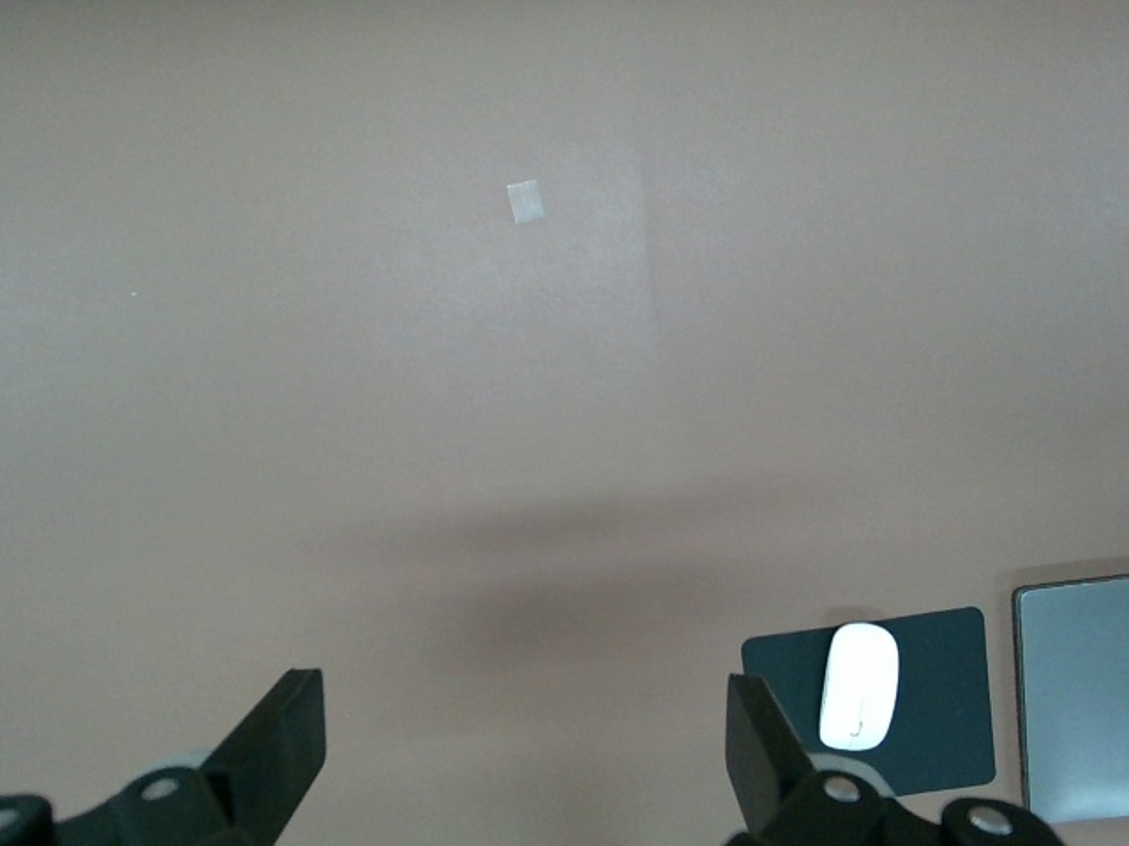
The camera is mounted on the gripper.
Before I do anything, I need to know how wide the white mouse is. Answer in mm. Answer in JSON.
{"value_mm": 59}
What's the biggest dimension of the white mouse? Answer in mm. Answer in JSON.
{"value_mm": 109}
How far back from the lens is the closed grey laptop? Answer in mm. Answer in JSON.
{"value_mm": 571}
